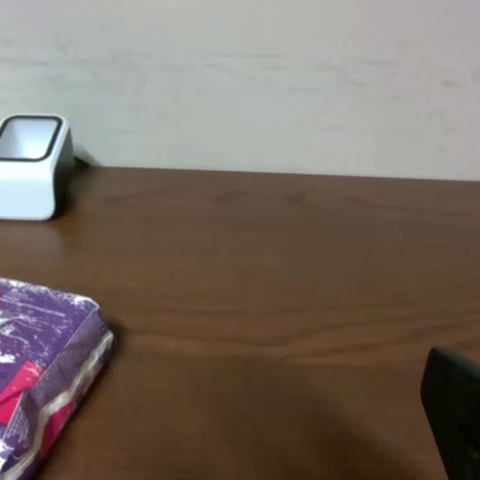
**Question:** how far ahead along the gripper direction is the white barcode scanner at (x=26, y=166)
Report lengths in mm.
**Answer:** About 378 mm along the axis.

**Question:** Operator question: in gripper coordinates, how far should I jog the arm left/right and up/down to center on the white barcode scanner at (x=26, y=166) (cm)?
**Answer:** It's 18.3 cm to the left and 5.0 cm down in the gripper's frame.

